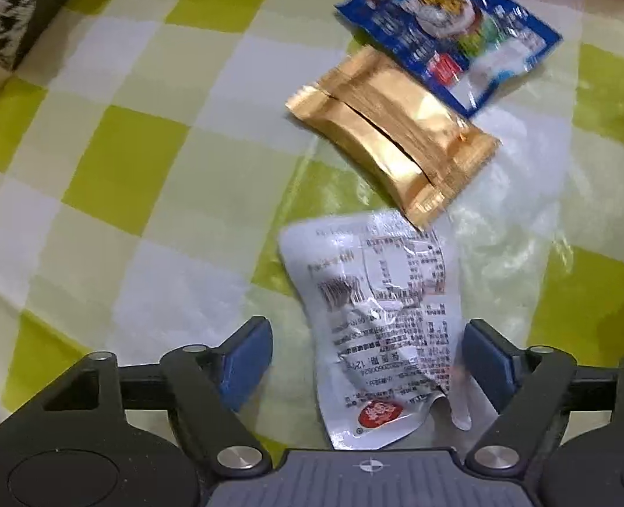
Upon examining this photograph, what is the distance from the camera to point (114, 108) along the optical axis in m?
0.198

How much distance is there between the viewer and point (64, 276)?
0.597 feet

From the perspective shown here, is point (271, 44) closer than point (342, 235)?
No

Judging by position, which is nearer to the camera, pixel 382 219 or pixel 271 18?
pixel 382 219

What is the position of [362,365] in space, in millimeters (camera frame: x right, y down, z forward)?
(17, 40, 151)

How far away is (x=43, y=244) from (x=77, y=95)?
0.271ft

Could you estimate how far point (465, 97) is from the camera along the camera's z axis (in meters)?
0.168

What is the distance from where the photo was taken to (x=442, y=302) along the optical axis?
6.09 inches

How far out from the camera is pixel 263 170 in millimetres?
178

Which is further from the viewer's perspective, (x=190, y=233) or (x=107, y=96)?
(x=107, y=96)

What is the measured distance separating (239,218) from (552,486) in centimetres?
14.9

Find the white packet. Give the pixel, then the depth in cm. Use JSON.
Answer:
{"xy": [381, 330], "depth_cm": 15.3}

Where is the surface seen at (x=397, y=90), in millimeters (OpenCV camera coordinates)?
(35, -68, 170)

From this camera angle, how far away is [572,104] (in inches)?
6.47

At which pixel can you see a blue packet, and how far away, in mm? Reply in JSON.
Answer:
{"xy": [448, 27], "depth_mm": 167}

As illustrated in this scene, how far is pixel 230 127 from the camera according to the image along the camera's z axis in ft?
0.607

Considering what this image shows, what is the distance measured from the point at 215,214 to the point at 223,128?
40mm

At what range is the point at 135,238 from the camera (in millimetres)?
181

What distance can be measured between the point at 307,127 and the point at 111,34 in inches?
5.60

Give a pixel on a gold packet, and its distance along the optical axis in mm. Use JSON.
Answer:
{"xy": [392, 132], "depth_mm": 165}
